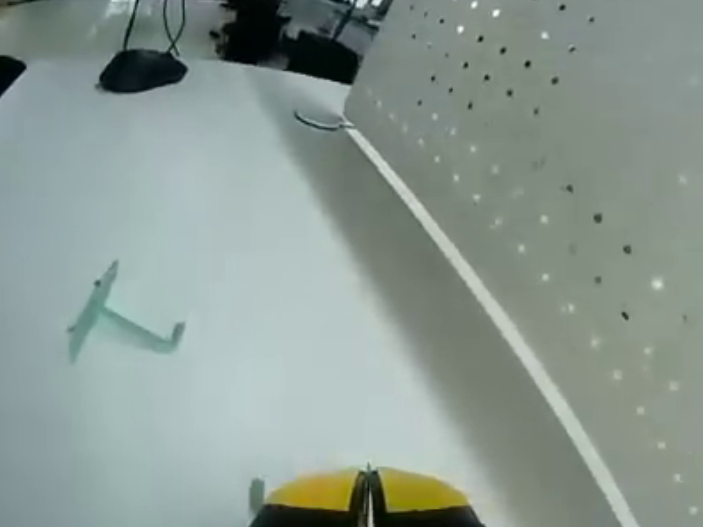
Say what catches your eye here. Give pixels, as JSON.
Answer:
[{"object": "white table", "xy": [38, 495]}]

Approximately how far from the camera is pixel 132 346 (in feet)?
0.439

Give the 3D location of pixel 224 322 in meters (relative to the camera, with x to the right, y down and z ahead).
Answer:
(-0.058, 0.026, 0.163)

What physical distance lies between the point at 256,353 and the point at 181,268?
6.0 cm

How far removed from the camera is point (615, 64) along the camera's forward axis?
15.5cm

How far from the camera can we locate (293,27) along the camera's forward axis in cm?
402.8

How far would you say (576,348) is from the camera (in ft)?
0.627

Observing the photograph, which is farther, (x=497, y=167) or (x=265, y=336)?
(x=497, y=167)

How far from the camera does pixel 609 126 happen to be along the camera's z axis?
0.545ft

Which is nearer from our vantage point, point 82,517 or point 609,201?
point 82,517

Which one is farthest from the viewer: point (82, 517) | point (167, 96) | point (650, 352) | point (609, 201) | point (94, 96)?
point (167, 96)

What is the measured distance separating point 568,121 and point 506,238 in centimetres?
8.9

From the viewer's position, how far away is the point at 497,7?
0.716 feet

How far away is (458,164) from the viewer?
26.6cm

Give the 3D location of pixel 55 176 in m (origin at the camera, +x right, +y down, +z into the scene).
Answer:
(-0.190, -0.060, 0.182)

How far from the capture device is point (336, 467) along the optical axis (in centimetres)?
13.1

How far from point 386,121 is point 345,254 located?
0.556ft

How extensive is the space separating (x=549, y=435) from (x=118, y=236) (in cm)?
26.7
